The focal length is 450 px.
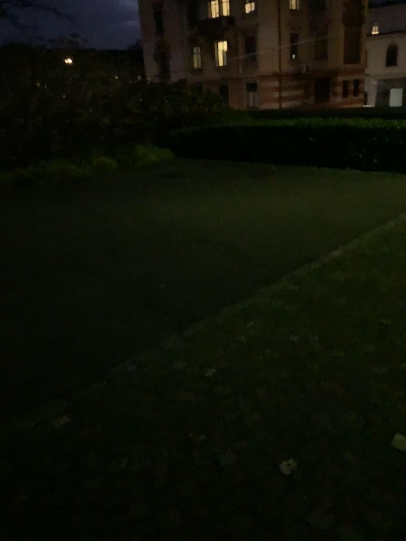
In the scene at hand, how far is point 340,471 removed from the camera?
1.76 meters

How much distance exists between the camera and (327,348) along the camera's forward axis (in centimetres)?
258

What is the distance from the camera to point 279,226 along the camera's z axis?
4926 mm

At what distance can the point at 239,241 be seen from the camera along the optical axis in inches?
179

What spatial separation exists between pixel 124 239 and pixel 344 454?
136 inches

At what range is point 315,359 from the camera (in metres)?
2.49

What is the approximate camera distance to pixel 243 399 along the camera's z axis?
7.25 ft

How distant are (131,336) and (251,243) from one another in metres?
1.96

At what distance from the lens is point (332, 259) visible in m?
3.91

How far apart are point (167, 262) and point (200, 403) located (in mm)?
2050

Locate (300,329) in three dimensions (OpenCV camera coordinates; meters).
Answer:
(0.61, 0.40, 2.81)

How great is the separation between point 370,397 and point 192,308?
1.38 meters

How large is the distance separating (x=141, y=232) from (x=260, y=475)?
3.53m

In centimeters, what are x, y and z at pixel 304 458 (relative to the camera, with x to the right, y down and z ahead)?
(41, 78, 183)

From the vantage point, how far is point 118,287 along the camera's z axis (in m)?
3.63

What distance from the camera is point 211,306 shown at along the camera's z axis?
3.20 m

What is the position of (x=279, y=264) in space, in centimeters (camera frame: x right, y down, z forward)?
(66, 0, 390)
